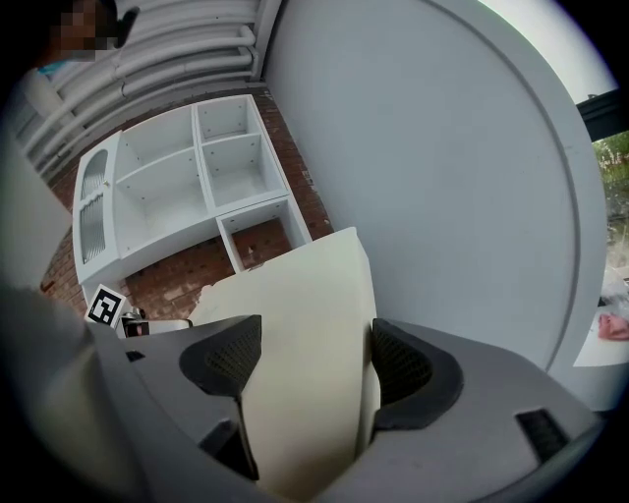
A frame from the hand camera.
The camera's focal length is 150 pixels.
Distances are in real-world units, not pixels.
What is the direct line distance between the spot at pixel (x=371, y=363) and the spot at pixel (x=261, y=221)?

73.5 cm.

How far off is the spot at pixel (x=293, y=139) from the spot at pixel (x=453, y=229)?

113.8 cm.

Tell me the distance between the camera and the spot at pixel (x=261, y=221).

71.3 cm.

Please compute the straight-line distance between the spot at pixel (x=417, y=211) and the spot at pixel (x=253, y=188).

79.2 cm.

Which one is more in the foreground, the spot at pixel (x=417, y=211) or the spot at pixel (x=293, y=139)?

The spot at pixel (x=417, y=211).

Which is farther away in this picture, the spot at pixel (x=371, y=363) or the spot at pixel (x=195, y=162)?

The spot at pixel (x=195, y=162).

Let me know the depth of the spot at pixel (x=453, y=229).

37.9 cm.

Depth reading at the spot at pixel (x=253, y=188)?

75.0 cm.

